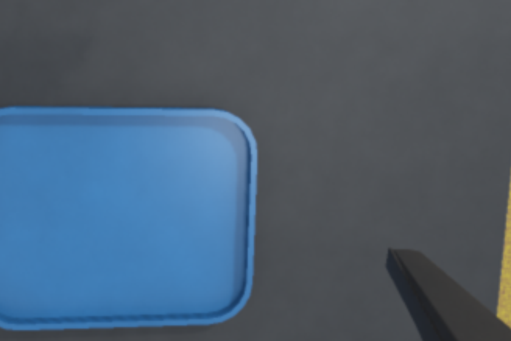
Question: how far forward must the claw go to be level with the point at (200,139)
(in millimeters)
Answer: 288 mm

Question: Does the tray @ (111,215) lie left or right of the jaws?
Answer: left

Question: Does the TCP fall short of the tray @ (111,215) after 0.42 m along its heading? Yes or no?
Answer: no

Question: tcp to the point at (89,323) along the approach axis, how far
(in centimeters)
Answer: 23.7 cm

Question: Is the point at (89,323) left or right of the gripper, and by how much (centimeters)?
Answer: 7.6 cm left

